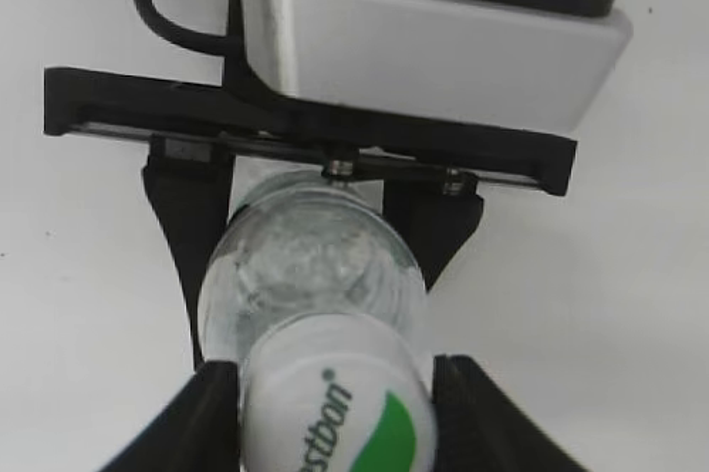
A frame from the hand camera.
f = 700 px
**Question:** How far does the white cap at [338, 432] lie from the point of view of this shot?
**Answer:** 0.098 metres

